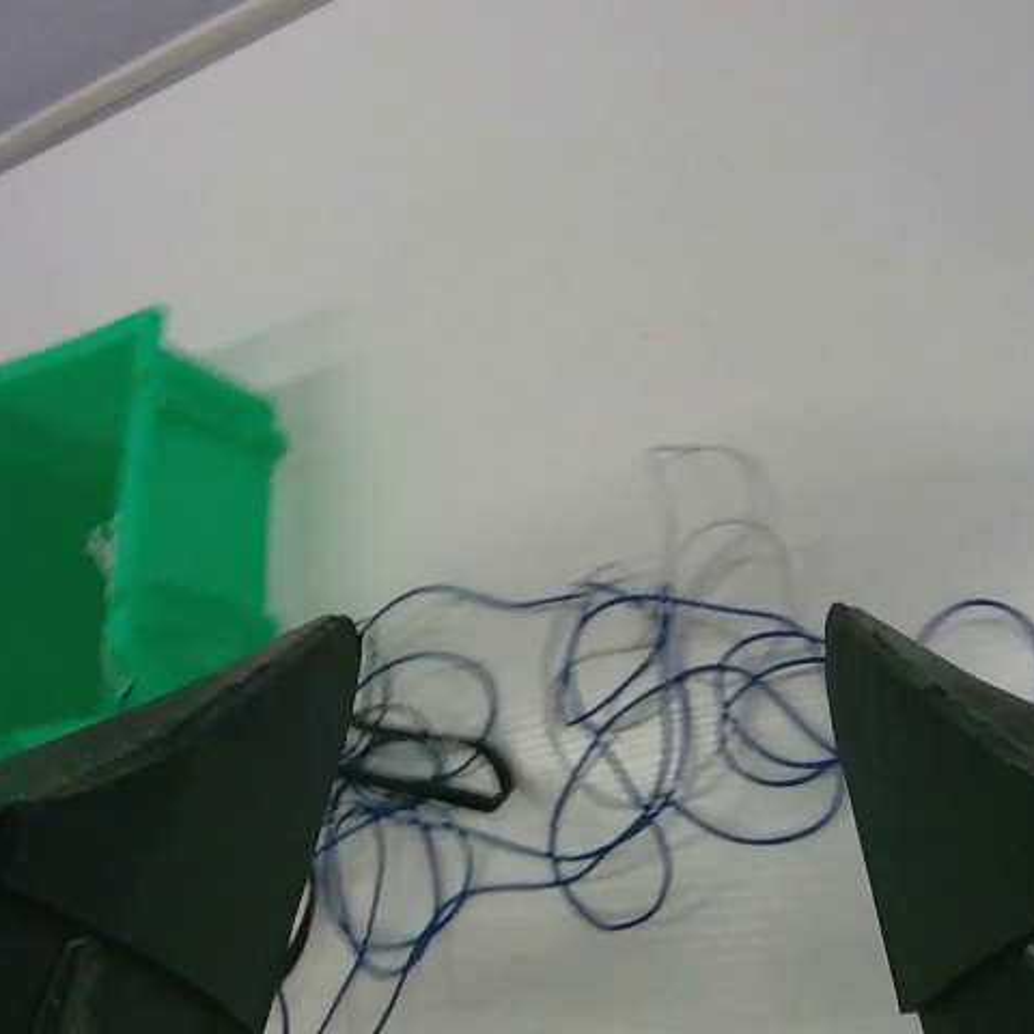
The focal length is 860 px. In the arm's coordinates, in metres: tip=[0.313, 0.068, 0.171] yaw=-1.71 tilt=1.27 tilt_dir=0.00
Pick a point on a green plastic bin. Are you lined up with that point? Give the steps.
Green plastic bin: pixel (93, 580)
Spot straight below the gripper: (790, 732)
Offset right in the picture ≈ -0.328 m
Offset up in the picture ≈ 0.088 m
Picture right, in the arm's axes = (cos(yaw), sin(yaw)) = (cos(-1.71), sin(-1.71)) = (-0.139, -0.990)
Picture up, in the arm's axes = (-sin(yaw), cos(yaw)) = (0.990, -0.139)
Move = offset right × picture right + offset up × picture up = -0.328 × (-0.139, -0.990) + 0.088 × (0.990, -0.139) = (0.133, 0.312) m
New position = tip + move = (0.313, 0.068) + (0.133, 0.312) = (0.446, 0.380) m
Length of the move = √(0.133² + 0.312²) = 0.339 m
Lined up (within 0.02 m)? 0.339 ≥ 0.02, so no
